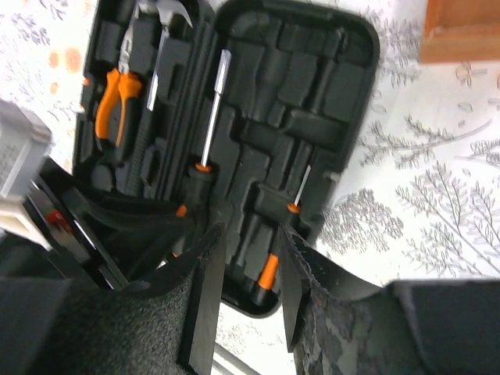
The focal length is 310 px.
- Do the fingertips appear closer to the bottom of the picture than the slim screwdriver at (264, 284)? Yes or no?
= No.
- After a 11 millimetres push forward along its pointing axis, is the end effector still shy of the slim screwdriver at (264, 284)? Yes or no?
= Yes.
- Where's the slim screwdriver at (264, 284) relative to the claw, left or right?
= right
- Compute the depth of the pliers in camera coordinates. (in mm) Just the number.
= 314
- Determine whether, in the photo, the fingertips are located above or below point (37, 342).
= Above.
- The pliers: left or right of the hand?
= left
